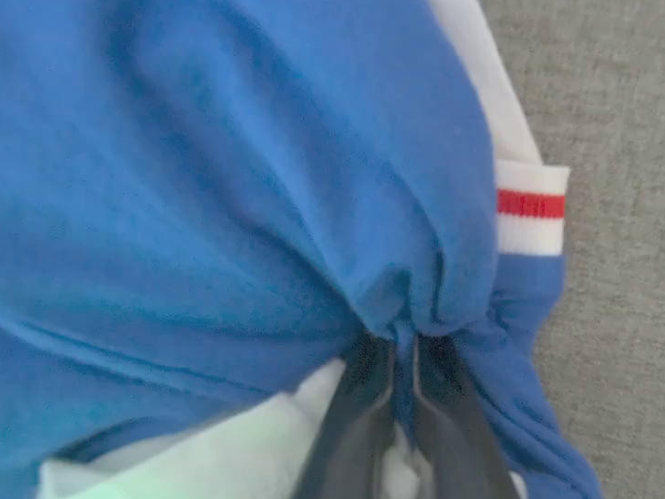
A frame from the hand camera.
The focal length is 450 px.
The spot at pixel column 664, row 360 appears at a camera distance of 0.089 meters.
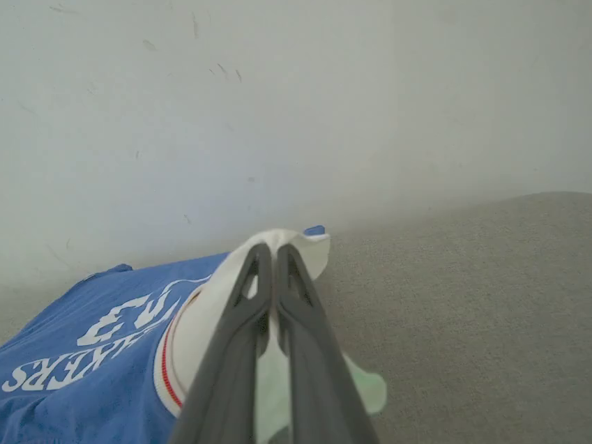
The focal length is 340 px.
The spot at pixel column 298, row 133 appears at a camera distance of 0.480 meters.
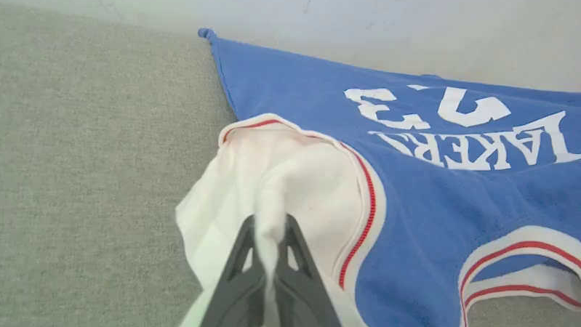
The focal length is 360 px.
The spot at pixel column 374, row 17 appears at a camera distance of 0.525 meters.
